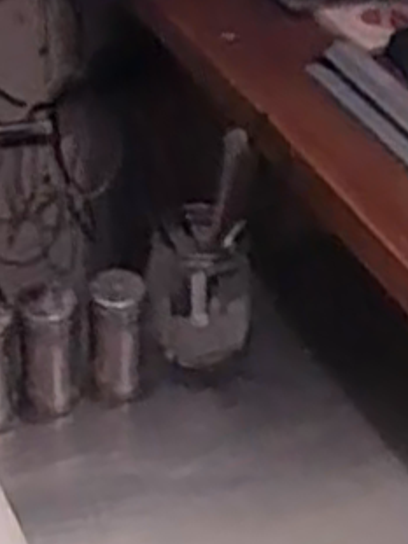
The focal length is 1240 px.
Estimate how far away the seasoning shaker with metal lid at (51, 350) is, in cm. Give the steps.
Endpoints: (47, 281), (49, 421)
Physical size: about 11.3 cm
Size in the image = sqrt((49 - 47)^2 + (421 - 281)^2) = 140 px
Depth = focal length * physical size / size in the image = 1240 * 11.3 / 140 = 100.1 cm
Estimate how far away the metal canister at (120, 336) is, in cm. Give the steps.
Endpoints: (116, 268), (116, 405)
Physical size: about 11.4 cm
Size in the image = 405 - 268 = 137 px
Depth = focal length * physical size / size in the image = 1240 * 11.4 / 137 = 103.2 cm
